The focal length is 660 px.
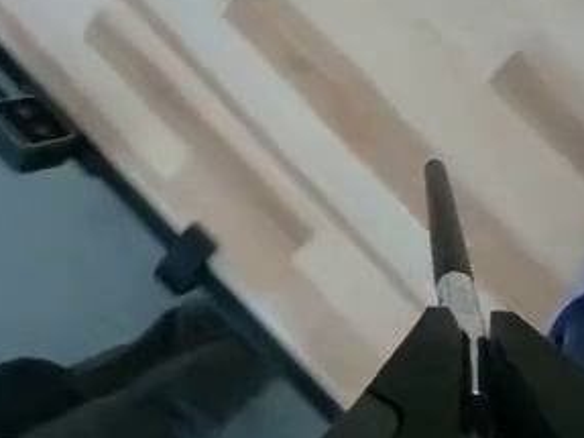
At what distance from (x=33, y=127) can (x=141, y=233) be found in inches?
3.92

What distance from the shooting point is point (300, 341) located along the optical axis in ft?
1.535

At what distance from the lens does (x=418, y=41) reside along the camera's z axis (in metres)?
0.374

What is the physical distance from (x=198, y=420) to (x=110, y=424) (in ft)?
0.442

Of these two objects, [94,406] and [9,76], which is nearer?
[9,76]

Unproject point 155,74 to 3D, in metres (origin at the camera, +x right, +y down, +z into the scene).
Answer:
(-0.088, -0.097, 0.468)

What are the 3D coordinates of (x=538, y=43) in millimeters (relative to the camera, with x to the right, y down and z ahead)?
(133, -95, 341)

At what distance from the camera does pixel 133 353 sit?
127.7cm

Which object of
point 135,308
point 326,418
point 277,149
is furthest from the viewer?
point 135,308

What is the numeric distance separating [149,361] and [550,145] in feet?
3.351

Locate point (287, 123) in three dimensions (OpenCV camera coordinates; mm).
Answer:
(-1, -61, 429)

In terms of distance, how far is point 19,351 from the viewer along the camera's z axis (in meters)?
1.872

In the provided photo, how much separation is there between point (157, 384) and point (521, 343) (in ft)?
3.517

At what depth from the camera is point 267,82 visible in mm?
428

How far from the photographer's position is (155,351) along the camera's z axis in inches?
50.91

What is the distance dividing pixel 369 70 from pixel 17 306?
1647mm

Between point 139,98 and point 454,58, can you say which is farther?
point 139,98

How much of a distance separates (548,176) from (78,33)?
335 millimetres

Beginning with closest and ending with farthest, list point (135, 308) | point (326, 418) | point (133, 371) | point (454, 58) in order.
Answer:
point (454, 58) → point (326, 418) → point (133, 371) → point (135, 308)

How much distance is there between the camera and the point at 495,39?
1.156 feet

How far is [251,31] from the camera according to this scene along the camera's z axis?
1.393ft

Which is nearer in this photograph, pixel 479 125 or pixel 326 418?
pixel 479 125

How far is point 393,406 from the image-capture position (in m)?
0.071
